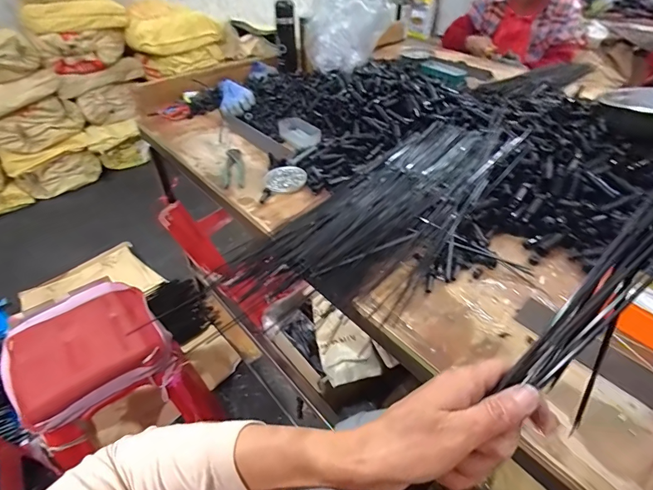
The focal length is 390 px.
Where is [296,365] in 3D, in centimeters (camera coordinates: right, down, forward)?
(-9.1, 36.4, 116.2)

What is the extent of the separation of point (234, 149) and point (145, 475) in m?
0.749

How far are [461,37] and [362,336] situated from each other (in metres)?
1.313

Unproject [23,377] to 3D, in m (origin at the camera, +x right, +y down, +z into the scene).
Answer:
(-0.614, 0.268, 0.772)

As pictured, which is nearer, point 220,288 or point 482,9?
point 220,288

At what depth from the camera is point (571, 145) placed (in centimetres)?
74.3

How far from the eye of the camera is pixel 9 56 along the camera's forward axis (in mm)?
1671

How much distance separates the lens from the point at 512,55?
4.526 feet

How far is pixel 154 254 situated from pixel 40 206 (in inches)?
28.52

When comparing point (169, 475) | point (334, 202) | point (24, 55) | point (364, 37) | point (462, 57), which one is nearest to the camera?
point (169, 475)

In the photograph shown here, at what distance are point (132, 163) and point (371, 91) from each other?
180.4cm

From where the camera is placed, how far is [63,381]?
77.5 centimetres

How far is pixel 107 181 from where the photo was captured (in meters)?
2.058

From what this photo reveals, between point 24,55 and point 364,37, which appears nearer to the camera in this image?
point 364,37

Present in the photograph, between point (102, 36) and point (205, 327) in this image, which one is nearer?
point (205, 327)

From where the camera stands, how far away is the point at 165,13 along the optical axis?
6.012ft

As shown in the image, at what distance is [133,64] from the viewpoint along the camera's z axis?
1919mm

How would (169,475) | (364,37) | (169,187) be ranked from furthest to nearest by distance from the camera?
(169,187) > (364,37) > (169,475)

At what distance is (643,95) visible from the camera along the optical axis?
2.556 feet

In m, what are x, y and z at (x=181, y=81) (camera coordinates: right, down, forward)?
(-0.419, -0.473, 1.110)

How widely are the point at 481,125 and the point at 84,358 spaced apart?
985 mm

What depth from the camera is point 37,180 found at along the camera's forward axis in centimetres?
193.1

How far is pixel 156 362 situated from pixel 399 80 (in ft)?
2.970
